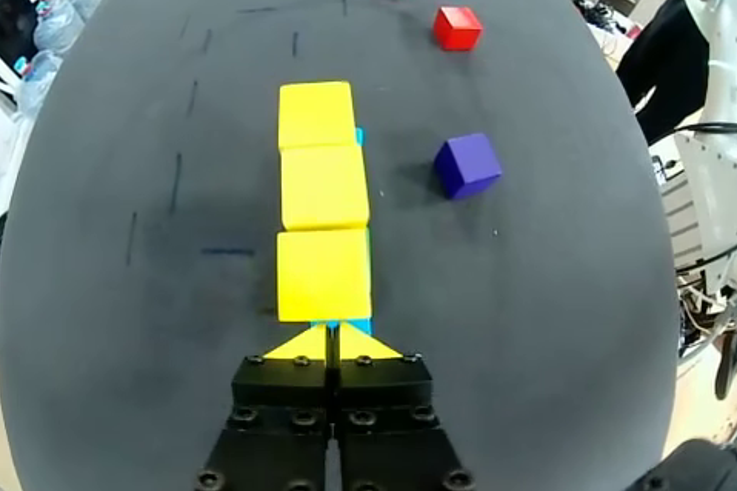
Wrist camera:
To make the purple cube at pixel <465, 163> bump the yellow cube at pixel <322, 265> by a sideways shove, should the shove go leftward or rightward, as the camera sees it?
leftward
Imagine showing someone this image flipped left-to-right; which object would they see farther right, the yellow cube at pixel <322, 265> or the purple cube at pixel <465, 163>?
the yellow cube
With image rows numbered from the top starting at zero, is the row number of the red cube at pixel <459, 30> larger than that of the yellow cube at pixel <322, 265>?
no
